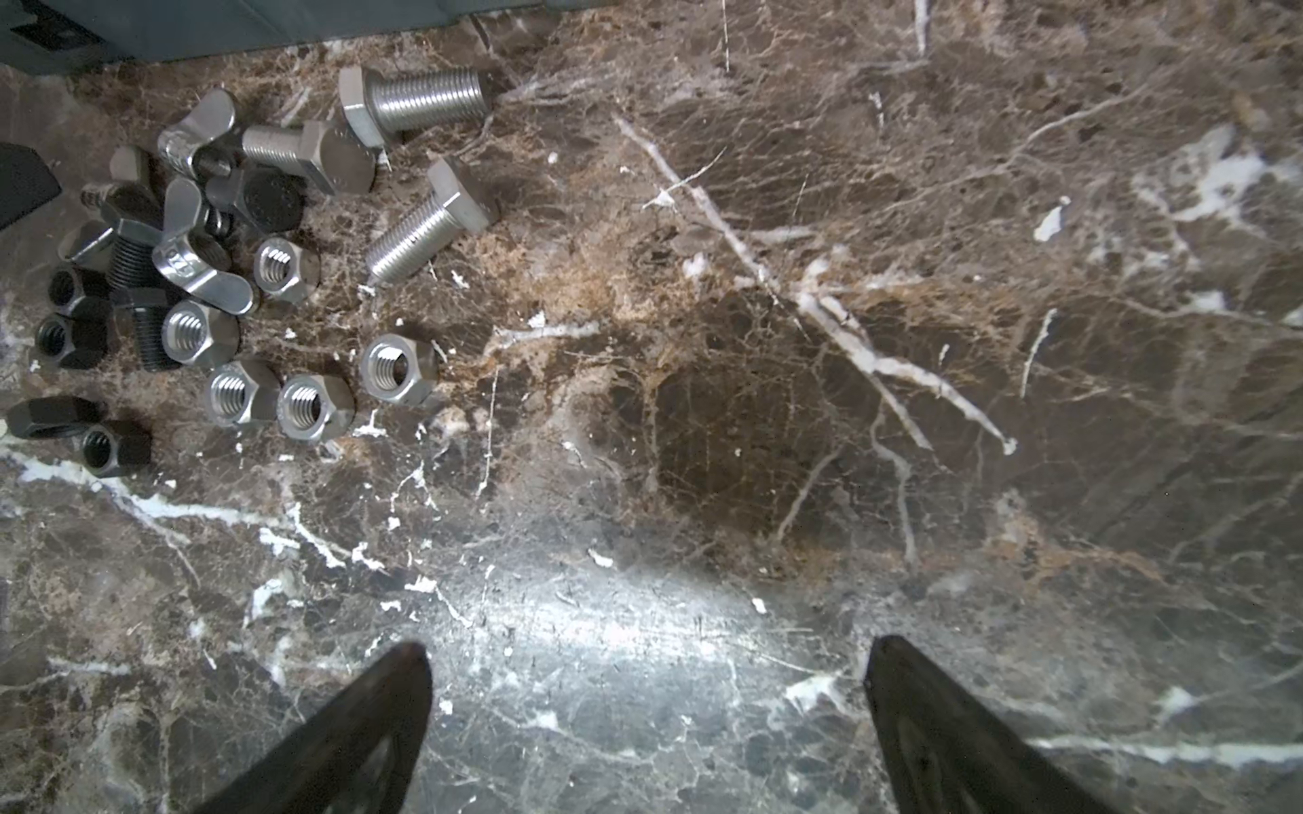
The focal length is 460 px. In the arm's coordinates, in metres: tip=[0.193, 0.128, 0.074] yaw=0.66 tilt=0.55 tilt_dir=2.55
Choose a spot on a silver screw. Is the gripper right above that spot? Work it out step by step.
Silver screw: at (387, 106)
Going straight down, the gripper lands at: (687, 569)
Error right in the picture ≈ -0.109 m
Error up in the picture ≈ 0.157 m
Picture right, in the arm's axes = (cos(yaw), sin(yaw)) = (cos(0.66), sin(0.66)) = (0.790, 0.613)
Picture up, in the arm's axes = (-sin(yaw), cos(yaw)) = (-0.613, 0.790)
Move = error right × picture right + error up × picture up = -0.109 × (0.790, 0.613) + 0.157 × (-0.613, 0.790) = (-0.182, 0.057) m
New position = tip + move = (0.193, 0.128) + (-0.182, 0.057) = (0.011, 0.185) m
Length of the move = √((-0.182)² + 0.057²) = 0.191 m
Lined up (within 0.02 m)? 0.191 ≥ 0.02, so no
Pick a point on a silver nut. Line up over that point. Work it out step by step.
Silver nut: at (314, 405)
Going straight down, the gripper lands at: (687, 569)
Error right in the picture ≈ -0.155 m
Error up in the picture ≈ 0.055 m
Picture right, in the arm's axes = (cos(yaw), sin(yaw)) = (cos(0.66), sin(0.66)) = (0.790, 0.613)
Picture up, in the arm's axes = (-sin(yaw), cos(yaw)) = (-0.613, 0.790)
Move = error right × picture right + error up × picture up = -0.155 × (0.790, 0.613) + 0.055 × (-0.613, 0.790) = (-0.156, -0.052) m
New position = tip + move = (0.193, 0.128) + (-0.156, -0.052) = (0.037, 0.076) m
Length of the move = √((-0.156)² + (-0.052)²) = 0.164 m
Already lined up (within 0.02 m)? 0.164 ≥ 0.02, so no
